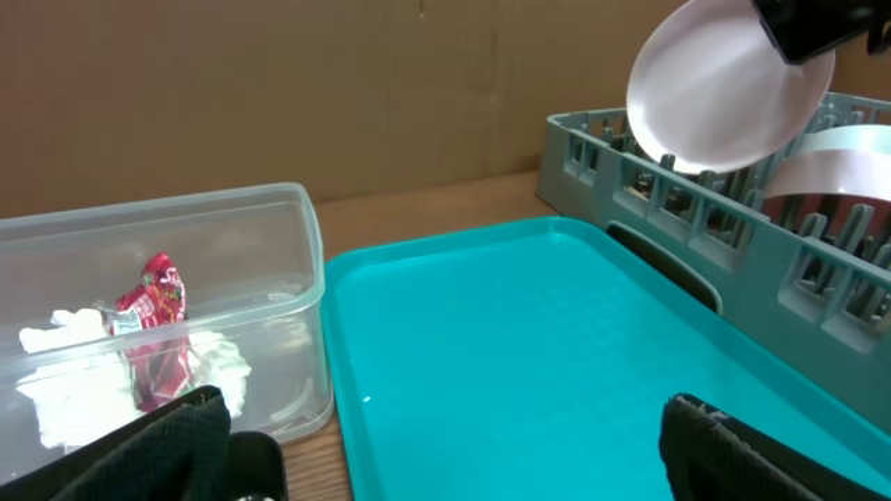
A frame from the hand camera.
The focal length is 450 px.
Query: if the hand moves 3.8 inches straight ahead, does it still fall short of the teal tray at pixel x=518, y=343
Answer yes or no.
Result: yes
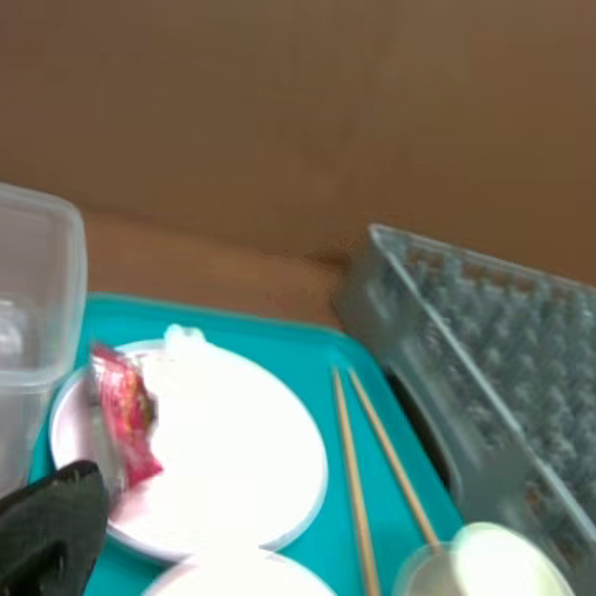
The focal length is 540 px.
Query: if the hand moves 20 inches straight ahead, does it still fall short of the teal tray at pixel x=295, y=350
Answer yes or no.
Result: no
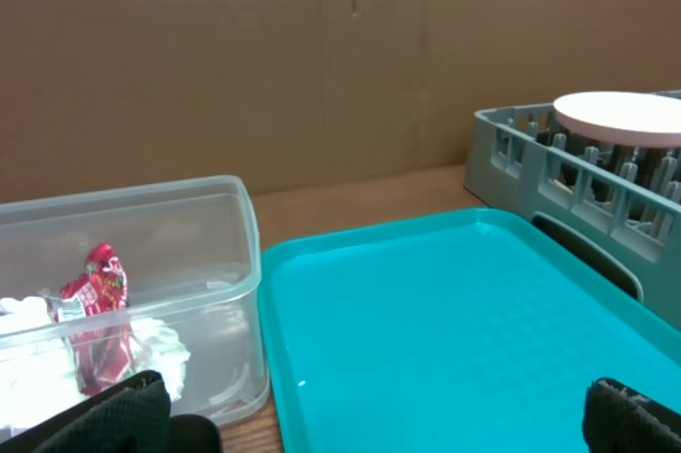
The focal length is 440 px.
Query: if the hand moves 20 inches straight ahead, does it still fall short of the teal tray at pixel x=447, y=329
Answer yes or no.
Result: no
